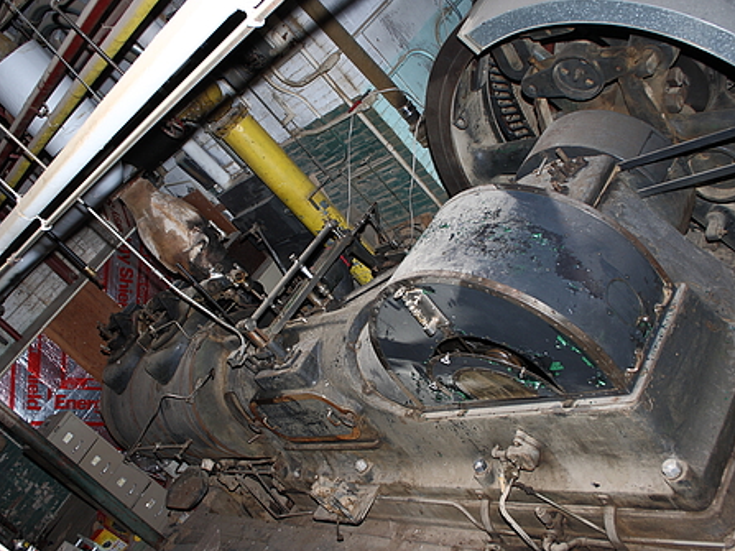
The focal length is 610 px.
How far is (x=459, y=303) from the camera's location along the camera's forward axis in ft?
6.83

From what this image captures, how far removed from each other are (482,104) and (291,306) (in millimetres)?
1434

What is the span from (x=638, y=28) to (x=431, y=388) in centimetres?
152

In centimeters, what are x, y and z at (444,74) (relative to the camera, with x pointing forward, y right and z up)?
(305, 38, 99)

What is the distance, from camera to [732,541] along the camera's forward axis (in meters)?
1.89

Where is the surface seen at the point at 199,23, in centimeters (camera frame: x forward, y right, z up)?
(134, -37, 55)

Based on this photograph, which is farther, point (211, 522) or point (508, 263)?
point (211, 522)

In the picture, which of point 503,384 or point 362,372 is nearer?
point 503,384

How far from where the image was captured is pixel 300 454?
11.1 feet

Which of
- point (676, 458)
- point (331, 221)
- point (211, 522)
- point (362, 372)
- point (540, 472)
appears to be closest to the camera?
point (676, 458)

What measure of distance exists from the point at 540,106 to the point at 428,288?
4.74 ft

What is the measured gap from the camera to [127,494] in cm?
450

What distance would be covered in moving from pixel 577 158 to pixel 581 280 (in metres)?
0.68

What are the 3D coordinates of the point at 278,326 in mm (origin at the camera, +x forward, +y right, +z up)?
(3167, -463, -266)

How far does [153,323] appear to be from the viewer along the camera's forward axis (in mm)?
4860

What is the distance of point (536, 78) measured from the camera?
8.87 feet

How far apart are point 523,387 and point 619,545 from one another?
0.61m

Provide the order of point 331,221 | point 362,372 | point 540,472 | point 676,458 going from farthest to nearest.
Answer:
point 331,221 → point 362,372 → point 540,472 → point 676,458

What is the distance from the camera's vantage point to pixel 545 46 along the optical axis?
2.90 m

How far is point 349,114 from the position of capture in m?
5.48

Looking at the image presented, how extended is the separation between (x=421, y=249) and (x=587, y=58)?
1096 mm

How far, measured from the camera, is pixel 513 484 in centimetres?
214

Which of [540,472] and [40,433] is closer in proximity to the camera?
[540,472]
